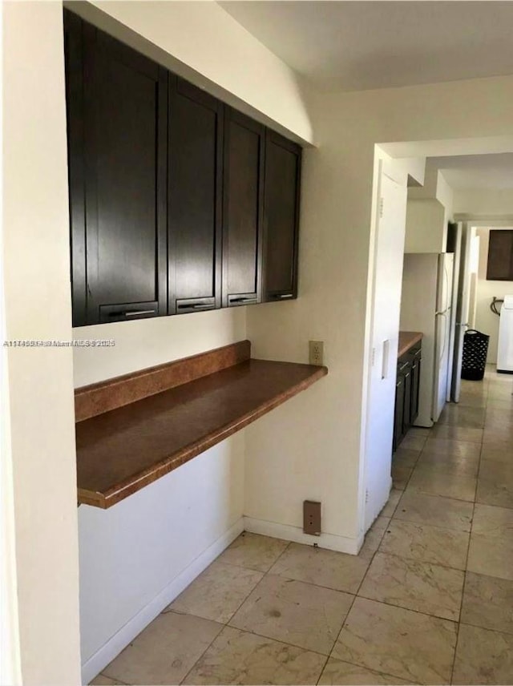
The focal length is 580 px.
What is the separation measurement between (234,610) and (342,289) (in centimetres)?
159

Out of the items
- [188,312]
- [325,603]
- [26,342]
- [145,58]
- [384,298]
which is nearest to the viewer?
[26,342]

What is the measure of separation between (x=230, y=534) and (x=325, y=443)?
28.4 inches

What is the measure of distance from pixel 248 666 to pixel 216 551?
815 mm

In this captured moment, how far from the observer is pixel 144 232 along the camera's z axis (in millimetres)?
1742

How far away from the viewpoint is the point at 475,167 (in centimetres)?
469

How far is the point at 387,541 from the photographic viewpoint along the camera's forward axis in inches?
127

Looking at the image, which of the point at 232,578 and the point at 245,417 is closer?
the point at 245,417

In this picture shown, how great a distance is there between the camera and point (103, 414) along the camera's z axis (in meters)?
2.05

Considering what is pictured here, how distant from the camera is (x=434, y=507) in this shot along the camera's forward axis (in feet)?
12.1

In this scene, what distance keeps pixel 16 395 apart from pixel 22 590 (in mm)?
337

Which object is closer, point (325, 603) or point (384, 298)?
point (325, 603)

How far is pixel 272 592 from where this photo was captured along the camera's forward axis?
2.70m

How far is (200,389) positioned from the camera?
2496 mm

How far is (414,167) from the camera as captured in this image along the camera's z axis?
148 inches

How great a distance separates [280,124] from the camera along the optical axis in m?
2.50

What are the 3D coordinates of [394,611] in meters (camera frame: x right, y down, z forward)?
(0.61, 1.19, 2.58)

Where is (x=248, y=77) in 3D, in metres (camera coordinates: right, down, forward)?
(-0.03, -1.00, 2.18)

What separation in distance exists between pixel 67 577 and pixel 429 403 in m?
4.79

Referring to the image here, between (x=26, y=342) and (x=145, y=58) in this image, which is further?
(x=145, y=58)

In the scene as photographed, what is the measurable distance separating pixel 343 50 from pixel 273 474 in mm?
2115

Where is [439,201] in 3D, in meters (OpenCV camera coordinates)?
(1.59, -1.23, 5.04)

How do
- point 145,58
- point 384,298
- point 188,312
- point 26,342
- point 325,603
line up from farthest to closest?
point 384,298 → point 325,603 → point 188,312 → point 145,58 → point 26,342
